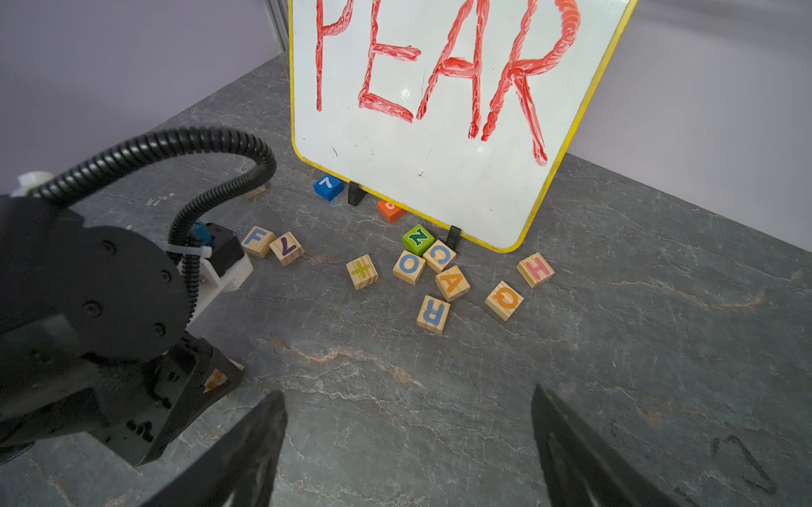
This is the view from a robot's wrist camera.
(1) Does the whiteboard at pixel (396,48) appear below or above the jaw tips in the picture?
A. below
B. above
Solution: B.
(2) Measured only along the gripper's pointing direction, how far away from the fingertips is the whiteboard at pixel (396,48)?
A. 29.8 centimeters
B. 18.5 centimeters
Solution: A.
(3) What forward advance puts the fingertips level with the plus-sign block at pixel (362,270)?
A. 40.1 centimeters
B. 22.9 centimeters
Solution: B.
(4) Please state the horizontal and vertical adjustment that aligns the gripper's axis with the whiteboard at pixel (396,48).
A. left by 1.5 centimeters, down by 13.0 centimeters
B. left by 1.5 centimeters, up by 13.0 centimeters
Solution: B.
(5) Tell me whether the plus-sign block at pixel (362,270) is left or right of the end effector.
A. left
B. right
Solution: A.
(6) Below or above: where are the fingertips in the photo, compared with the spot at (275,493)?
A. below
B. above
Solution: B.
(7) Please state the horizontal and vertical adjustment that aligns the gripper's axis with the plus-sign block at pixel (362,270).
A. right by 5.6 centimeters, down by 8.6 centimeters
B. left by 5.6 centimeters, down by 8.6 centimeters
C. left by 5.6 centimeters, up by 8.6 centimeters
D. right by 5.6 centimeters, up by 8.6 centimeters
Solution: B.
